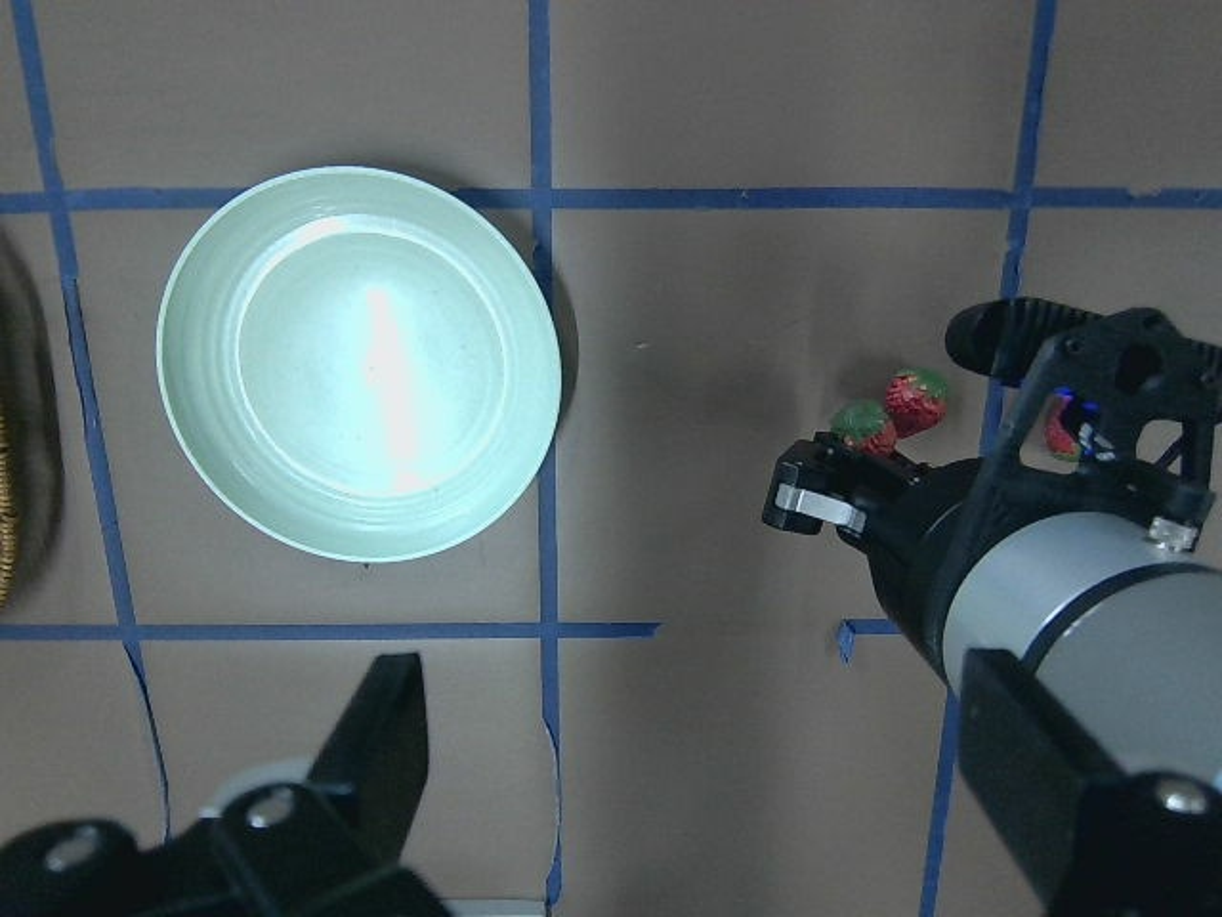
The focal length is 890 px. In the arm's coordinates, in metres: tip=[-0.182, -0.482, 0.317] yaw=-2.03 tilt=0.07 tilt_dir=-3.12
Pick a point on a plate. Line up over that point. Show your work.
Plate: at (358, 358)
Where the gripper would land: (640, 365)
Offset right in the picture ≈ -0.144 m
Offset up in the picture ≈ 0.008 m
Picture right, in the arm's axes = (cos(yaw), sin(yaw)) = (cos(-2.03), sin(-2.03)) = (-0.443, -0.896)
Picture up, in the arm's axes = (-sin(yaw), cos(yaw)) = (0.896, -0.443)
Move = offset right · picture right + offset up · picture up = -0.144 · (-0.443, -0.896) + 0.008 · (0.896, -0.443) = (0.071, 0.125) m
New position = tip + move = (-0.182, -0.482) + (0.071, 0.125) = (-0.111, -0.357) m
Length of the move = √(0.071² + 0.125²) = 0.144 m
Lined up before moving (within 0.02 m)? 0.144 ≥ 0.02, so no
